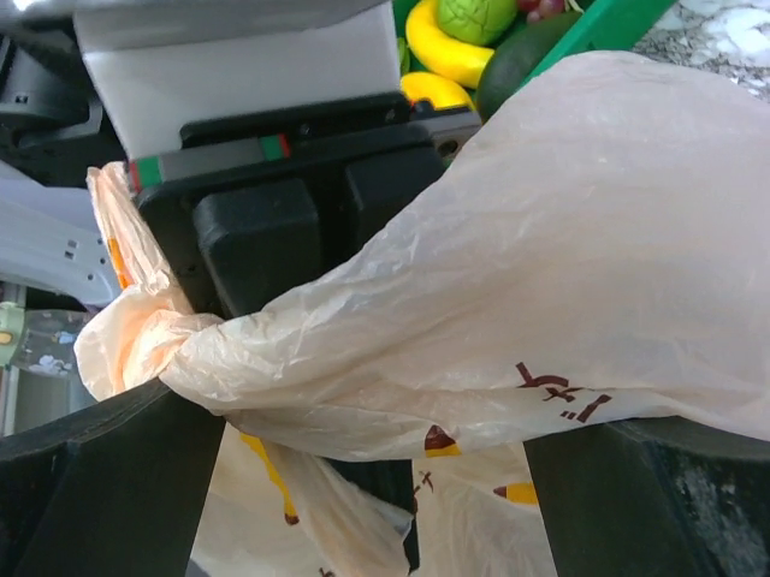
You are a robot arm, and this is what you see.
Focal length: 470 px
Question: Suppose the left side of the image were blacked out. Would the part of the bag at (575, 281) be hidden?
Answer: no

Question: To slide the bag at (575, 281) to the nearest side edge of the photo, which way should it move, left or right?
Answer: right

